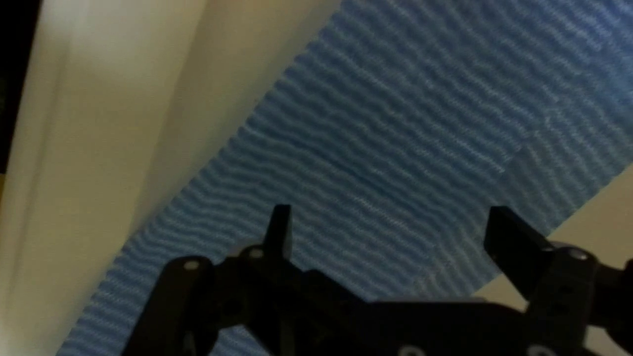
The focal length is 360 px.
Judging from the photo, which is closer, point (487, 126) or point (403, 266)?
point (487, 126)

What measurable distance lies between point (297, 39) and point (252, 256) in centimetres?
8.7

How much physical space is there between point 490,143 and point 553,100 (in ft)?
0.10

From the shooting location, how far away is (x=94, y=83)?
14.1 cm

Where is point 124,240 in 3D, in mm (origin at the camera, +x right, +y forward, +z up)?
(-89, 166, -28)

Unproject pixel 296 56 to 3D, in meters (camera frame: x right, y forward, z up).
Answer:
(-0.008, 0.141, 0.048)

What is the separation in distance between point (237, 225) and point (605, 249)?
203 millimetres

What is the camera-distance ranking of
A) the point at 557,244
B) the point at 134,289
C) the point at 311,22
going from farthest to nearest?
the point at 557,244 > the point at 134,289 > the point at 311,22

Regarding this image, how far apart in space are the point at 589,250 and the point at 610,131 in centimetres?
8.2

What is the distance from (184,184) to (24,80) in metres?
0.07

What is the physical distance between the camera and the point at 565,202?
0.532 ft

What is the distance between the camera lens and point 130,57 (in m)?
0.14

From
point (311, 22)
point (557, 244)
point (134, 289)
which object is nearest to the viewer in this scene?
point (311, 22)

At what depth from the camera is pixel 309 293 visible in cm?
8.9

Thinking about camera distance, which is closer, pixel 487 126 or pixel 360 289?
pixel 487 126

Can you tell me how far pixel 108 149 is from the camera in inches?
5.95

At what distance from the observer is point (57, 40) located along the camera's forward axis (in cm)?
13.5

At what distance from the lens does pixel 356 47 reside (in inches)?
5.48

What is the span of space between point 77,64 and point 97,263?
89 millimetres

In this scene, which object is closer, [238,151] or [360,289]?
[238,151]

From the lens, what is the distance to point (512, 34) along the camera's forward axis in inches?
5.71

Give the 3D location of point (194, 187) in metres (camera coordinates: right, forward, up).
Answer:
(-0.054, 0.157, -0.004)

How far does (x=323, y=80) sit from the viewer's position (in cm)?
14.3
